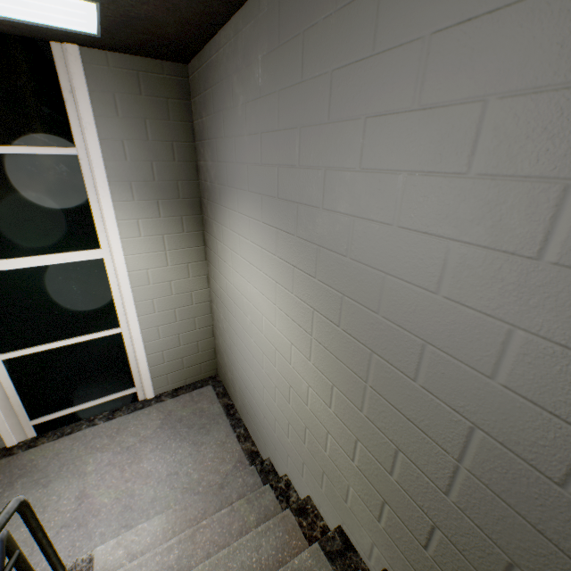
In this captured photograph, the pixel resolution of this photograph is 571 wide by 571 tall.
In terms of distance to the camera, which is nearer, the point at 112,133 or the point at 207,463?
the point at 112,133

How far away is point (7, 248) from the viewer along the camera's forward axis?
95.5 inches

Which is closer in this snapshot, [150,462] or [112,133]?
[112,133]

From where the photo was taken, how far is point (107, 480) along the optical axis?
2.52 metres

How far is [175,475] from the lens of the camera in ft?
8.42

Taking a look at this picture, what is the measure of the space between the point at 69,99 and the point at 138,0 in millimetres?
1268

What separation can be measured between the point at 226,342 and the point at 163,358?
830mm

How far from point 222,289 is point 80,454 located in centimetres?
207

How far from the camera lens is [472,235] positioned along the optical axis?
735 millimetres

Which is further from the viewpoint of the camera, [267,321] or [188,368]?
[188,368]

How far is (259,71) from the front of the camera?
1.48 metres

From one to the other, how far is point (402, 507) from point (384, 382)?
531 millimetres

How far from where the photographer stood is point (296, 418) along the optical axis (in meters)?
1.89

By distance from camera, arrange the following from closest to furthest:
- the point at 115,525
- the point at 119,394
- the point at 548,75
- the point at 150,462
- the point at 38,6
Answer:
the point at 548,75
the point at 38,6
the point at 115,525
the point at 150,462
the point at 119,394

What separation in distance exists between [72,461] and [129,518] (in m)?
0.89

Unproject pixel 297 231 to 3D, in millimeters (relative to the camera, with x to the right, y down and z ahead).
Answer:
(61, -274, 1449)

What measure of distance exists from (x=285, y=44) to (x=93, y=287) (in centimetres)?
273

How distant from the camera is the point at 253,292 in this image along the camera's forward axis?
2125mm

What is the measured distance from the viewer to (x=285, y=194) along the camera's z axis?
1479mm

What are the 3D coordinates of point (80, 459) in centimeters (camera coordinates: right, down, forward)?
(-193, 164, 269)

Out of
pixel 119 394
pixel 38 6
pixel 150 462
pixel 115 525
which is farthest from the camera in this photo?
pixel 119 394

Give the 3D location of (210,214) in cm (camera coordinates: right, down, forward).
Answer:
(-72, -68, 272)

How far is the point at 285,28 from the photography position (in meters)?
1.23
